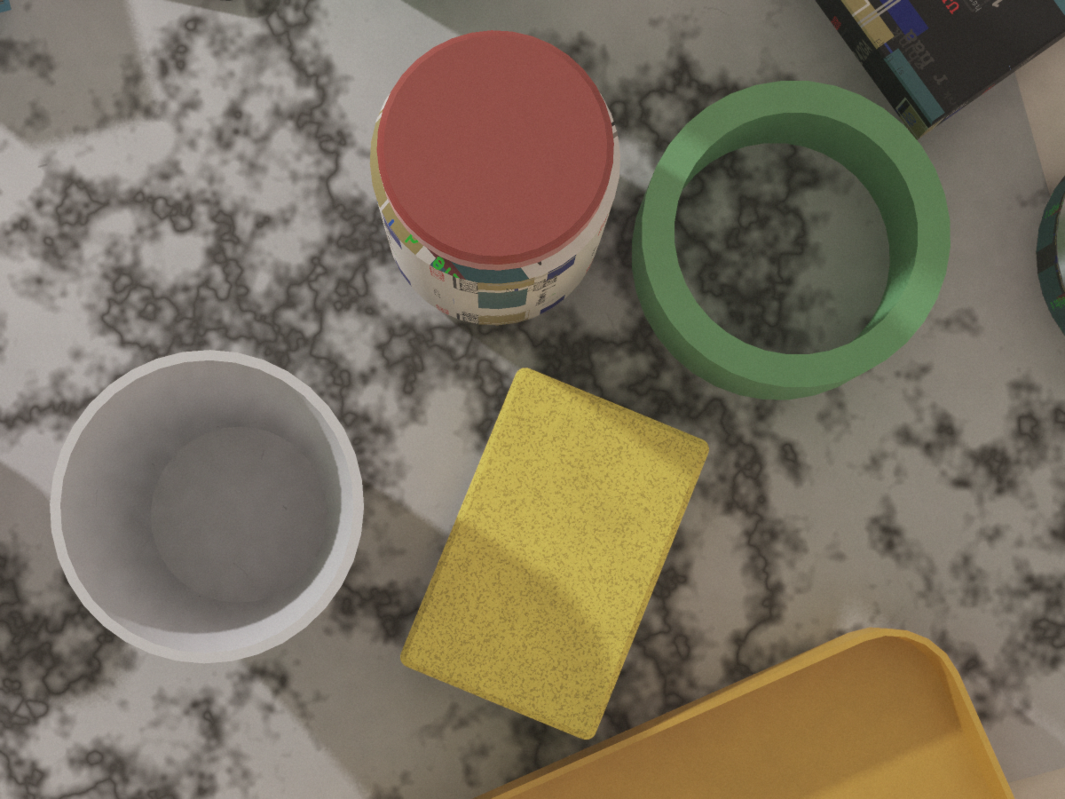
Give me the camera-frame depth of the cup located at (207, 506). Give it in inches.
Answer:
roughly 28.2 inches
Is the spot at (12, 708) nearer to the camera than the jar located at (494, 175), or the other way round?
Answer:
the jar located at (494, 175)
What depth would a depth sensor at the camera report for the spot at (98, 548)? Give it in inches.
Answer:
roughly 25.9 inches
